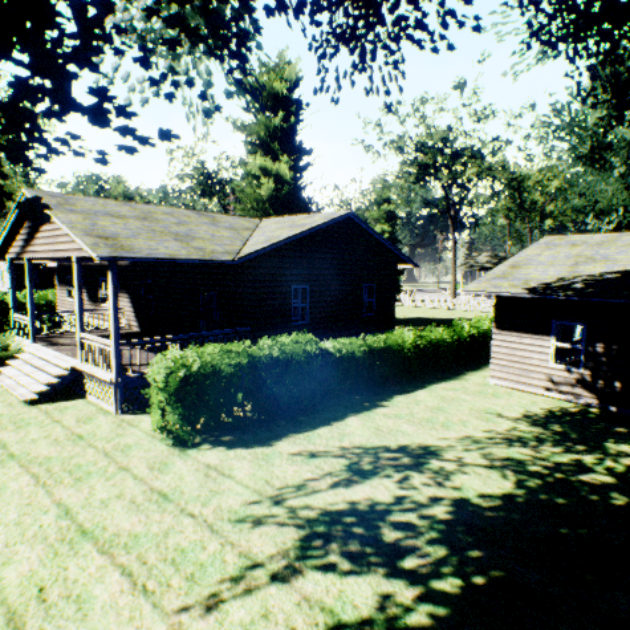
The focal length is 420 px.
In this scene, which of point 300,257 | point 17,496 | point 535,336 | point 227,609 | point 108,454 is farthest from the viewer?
point 300,257

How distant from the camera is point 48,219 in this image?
3.00m

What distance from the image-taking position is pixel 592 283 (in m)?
13.3

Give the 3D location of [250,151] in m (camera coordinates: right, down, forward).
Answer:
(-4.95, -12.33, 32.12)

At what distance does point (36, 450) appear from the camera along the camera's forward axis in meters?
9.59

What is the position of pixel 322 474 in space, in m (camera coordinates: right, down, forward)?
(0.16, 3.32, 8.83)

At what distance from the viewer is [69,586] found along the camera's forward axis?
552 centimetres

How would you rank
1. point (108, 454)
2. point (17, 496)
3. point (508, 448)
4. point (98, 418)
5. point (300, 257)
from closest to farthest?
point (17, 496)
point (108, 454)
point (508, 448)
point (98, 418)
point (300, 257)

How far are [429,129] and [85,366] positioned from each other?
3776cm

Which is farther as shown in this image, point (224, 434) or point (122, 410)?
point (122, 410)

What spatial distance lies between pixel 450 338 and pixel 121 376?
12.8 m

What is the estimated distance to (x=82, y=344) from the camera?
1342 centimetres

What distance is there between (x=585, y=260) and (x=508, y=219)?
2642 inches

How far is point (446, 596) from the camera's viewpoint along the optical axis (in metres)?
5.59

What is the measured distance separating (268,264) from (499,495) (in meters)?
10.7

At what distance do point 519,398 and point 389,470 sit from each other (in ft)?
25.1

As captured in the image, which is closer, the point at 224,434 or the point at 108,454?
the point at 108,454

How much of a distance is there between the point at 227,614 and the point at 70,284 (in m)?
27.2

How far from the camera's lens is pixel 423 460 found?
377 inches

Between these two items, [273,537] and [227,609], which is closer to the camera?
[227,609]

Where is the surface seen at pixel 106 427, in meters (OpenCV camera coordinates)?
(-5.51, 2.98, 11.05)

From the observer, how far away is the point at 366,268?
20719 mm

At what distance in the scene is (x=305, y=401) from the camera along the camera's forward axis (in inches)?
491
